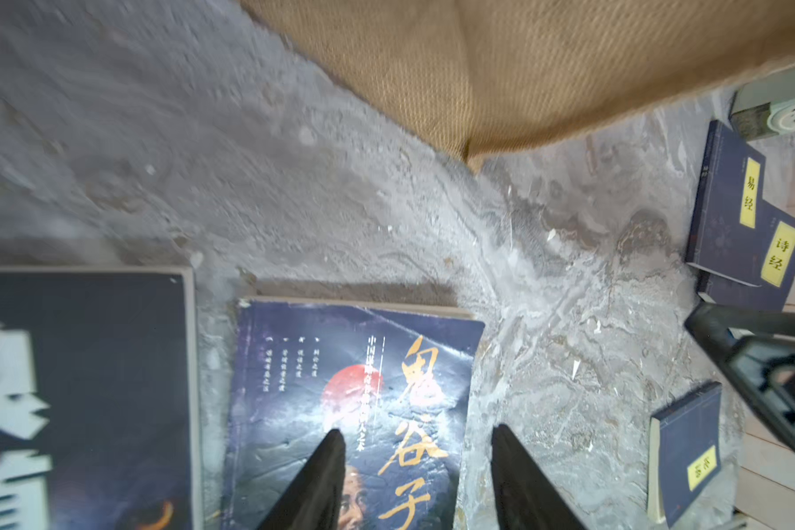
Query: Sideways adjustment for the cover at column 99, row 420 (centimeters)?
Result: 14 centimeters left
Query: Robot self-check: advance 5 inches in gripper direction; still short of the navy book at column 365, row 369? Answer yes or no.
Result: No
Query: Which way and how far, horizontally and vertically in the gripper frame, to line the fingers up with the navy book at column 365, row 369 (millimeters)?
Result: 32 millimeters left and 44 millimeters down
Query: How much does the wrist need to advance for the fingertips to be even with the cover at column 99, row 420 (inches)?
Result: About 1 inch
